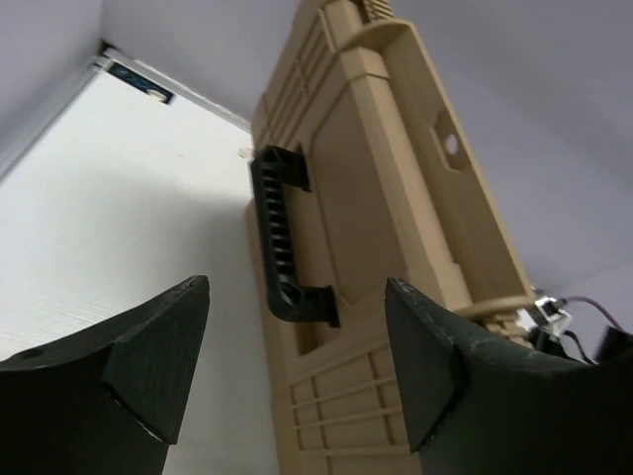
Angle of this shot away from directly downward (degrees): 43
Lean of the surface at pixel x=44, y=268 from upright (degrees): 90
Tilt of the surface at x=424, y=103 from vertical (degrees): 12
